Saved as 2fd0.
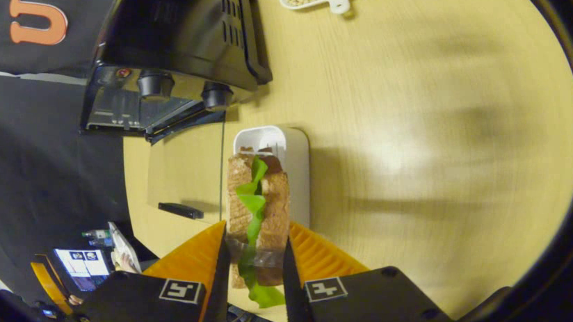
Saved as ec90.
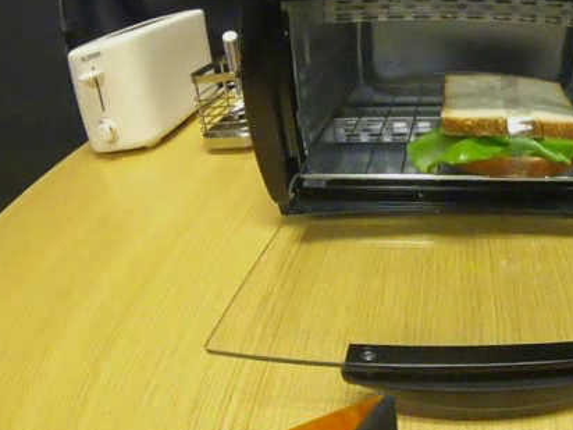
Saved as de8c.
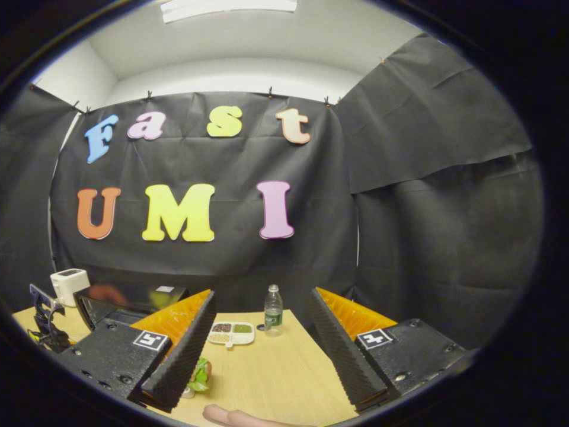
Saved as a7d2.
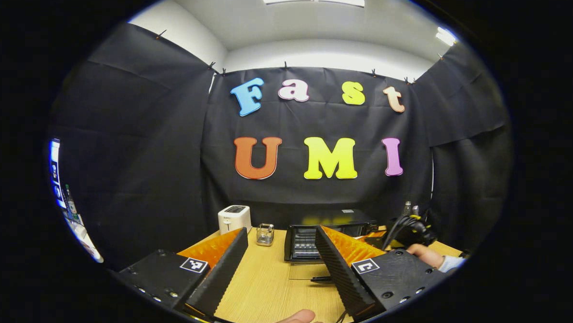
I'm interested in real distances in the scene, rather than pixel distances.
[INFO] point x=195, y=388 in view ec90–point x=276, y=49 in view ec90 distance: 9.0 in
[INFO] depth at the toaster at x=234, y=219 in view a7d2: 23.0 in
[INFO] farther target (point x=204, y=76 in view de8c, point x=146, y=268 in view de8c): point x=204, y=76 in view de8c
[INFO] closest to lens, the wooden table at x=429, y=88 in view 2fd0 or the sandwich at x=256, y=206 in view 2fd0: the sandwich
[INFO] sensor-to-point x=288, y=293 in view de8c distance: 35.2 in
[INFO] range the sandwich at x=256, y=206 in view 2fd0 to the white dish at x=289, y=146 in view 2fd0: 4.1 in
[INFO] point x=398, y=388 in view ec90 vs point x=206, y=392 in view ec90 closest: point x=398, y=388 in view ec90
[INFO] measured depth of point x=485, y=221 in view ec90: 11.7 in
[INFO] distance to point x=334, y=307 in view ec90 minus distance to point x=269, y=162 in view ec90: -2.3 in
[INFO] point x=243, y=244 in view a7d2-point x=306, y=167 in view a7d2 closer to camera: point x=243, y=244 in view a7d2
